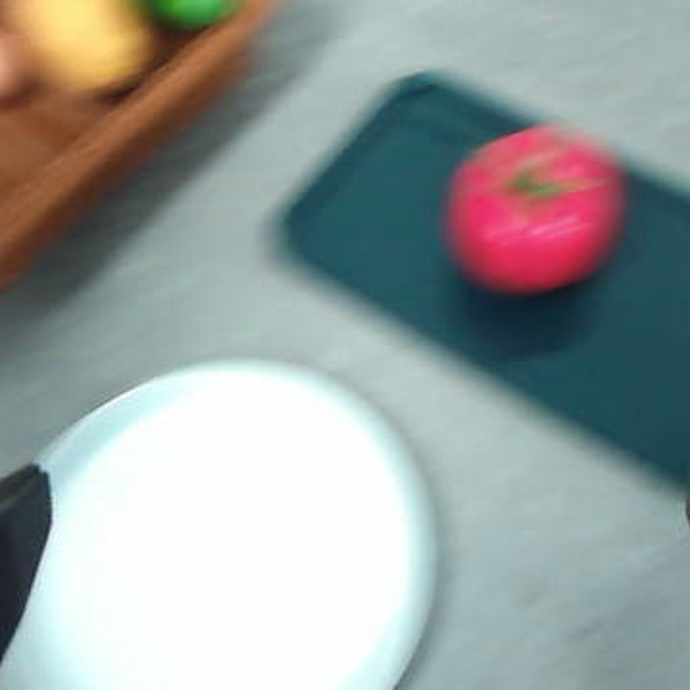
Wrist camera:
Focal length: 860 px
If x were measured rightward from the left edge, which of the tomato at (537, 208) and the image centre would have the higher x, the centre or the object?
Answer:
the object
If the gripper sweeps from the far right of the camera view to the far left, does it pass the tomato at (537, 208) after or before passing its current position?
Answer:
before
